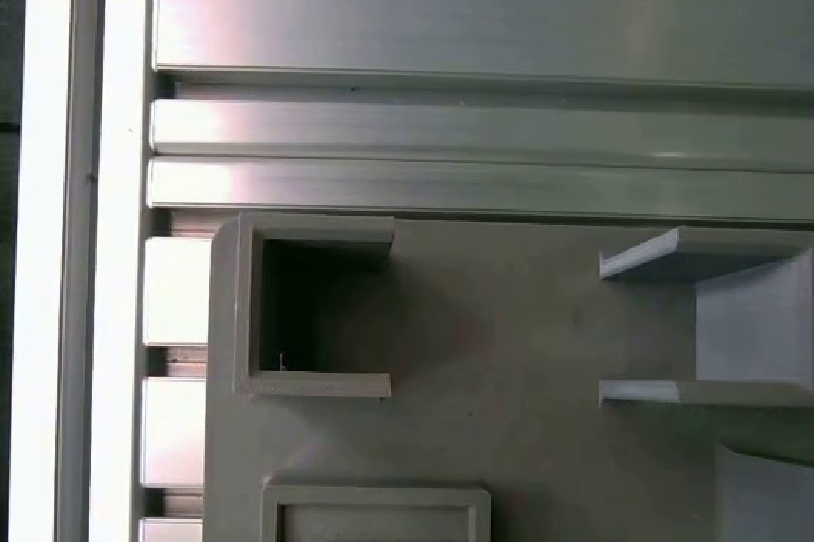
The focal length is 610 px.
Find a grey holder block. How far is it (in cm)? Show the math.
Location: (759, 281)
Endpoints: (712, 403), (714, 229)
Span in the image = sqrt((714 - 712)^2 + (403 - 229)^2) = 174 px
Real span ≈ 3.8 cm
Depth = focal length * real span / span in the image = 610 * 3.8 / 174 = 13.3 cm
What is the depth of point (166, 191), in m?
0.175
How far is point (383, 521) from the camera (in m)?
0.158
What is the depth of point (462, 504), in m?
0.156
